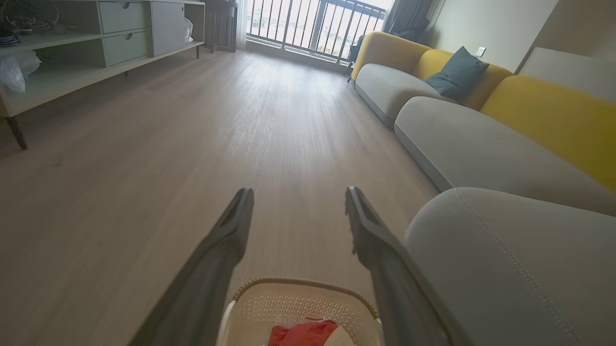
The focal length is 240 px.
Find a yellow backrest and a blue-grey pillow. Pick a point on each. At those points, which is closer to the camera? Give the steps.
Yellow backrest: pixel (563, 118), depth ≈ 104.7 cm
Blue-grey pillow: pixel (454, 80), depth ≈ 159.6 cm
Compare the depths: 104.7 < 159.6
Answer: yellow backrest
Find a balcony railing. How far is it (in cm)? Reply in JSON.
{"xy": [319, 27], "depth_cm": 298.2}
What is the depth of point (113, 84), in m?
1.313
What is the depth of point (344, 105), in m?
1.983
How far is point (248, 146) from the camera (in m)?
1.118
